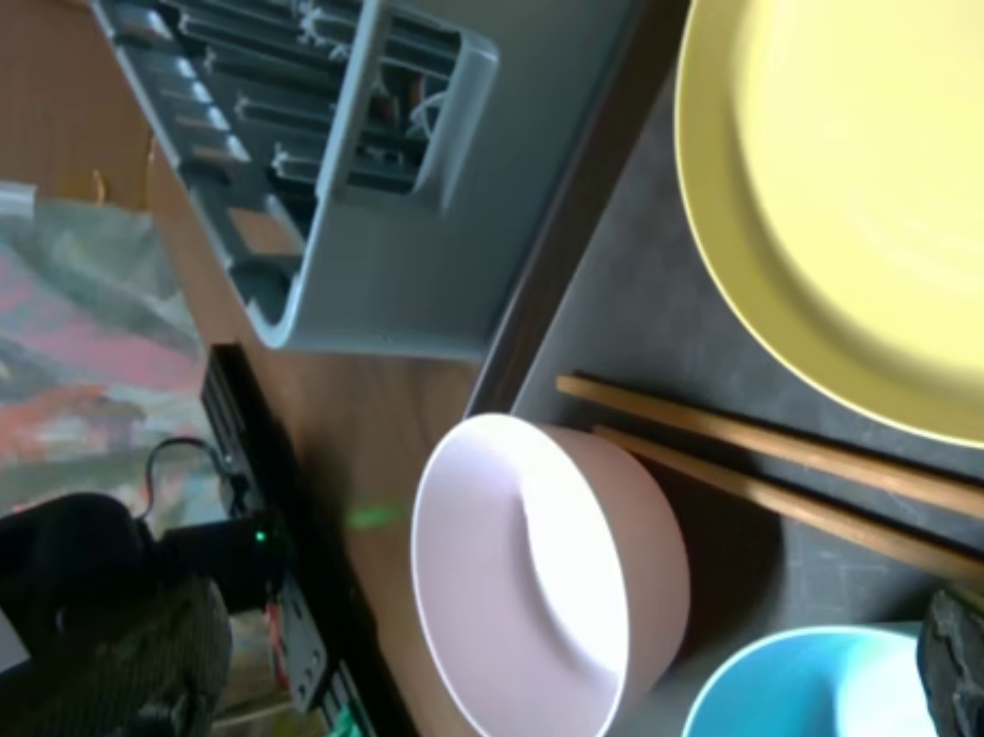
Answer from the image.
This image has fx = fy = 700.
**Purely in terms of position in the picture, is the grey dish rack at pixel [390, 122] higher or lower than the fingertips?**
In the picture, the grey dish rack at pixel [390, 122] appears higher than the fingertips.

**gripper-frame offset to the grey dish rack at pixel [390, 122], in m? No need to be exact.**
Go 0.09 m to the left, 0.05 m up and 0.30 m forward.

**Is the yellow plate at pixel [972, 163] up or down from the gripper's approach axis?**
For pointing at the yellow plate at pixel [972, 163], the required vertical shift in gripper coordinates is up.

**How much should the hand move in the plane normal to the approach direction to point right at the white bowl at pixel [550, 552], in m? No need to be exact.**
To line the gripper up with the white bowl at pixel [550, 552] in its own frame, it should move 0.01 m to the left and 0.11 m down.

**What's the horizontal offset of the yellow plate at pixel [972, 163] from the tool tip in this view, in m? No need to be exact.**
About 0.10 m to the right, I think.

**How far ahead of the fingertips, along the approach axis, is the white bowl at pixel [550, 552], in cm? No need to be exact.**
About 16 cm along the axis.

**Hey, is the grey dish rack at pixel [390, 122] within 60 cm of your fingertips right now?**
Yes

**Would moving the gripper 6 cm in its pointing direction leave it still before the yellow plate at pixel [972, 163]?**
Yes

